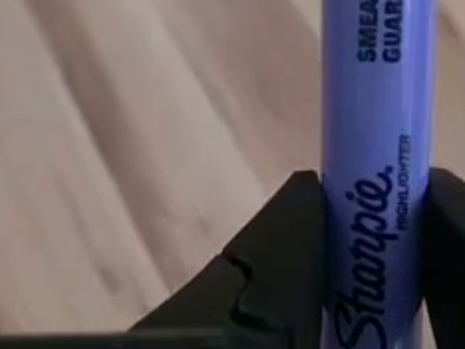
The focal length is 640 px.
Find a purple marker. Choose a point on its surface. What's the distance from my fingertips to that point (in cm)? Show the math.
Where the fingertips would meet: pixel (376, 195), depth: about 10.9 cm
Purple marker: pixel (376, 68), depth: about 9.0 cm
Ahead = object depth - fingertip depth = 9.0 - 10.9 = -1.9 cm
Right of the fingertips: about -0.2 cm
Down from the fingertips: about -2.1 cm
Distance = sqrt(ahead^2 + right^2 + down^2) = sqrt((-1.9)^2 + (-0.2)^2 + (-2.1)^2) = 2.8 cm
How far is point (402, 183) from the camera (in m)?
0.09
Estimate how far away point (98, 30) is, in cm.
24.3
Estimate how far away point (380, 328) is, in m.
0.09
